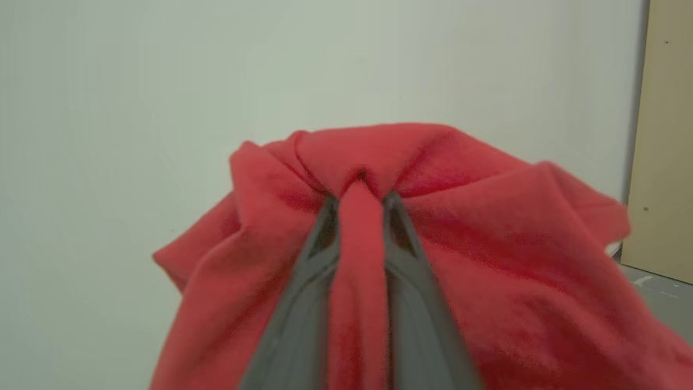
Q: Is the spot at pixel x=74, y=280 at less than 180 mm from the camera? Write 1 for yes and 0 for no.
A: 0
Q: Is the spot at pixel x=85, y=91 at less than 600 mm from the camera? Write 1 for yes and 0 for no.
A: 1
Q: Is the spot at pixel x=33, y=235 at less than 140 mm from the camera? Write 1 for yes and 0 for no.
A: 0
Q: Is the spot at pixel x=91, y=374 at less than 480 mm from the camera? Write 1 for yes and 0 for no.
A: 1
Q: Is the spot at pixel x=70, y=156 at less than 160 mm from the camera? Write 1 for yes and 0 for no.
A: 0
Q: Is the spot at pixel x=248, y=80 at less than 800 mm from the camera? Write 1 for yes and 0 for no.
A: 1
